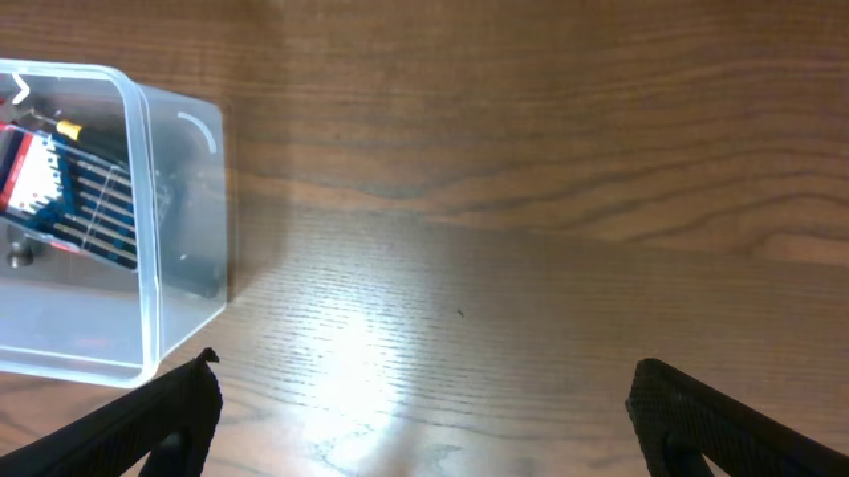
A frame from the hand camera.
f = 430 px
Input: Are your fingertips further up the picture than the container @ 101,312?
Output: no
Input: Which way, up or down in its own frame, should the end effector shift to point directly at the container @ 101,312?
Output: down
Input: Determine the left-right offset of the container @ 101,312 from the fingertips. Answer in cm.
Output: left 27.6
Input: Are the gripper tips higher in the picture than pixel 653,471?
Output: yes
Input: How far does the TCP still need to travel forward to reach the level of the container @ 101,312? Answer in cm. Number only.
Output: 23.3
